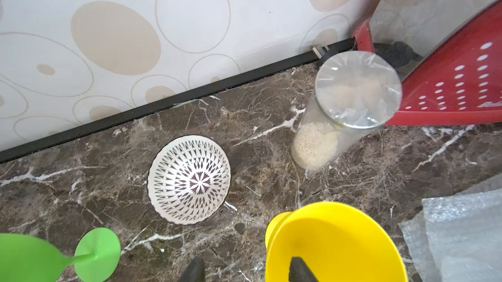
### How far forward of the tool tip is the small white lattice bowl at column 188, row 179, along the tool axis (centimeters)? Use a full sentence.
Measured along the approach axis, the fingertips are short of the small white lattice bowl by 18.5cm.

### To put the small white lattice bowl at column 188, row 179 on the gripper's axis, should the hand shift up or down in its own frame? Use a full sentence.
In the end effector's frame, the vertical direction toward the small white lattice bowl at column 188, row 179 is down.

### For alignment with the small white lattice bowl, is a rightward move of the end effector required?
no

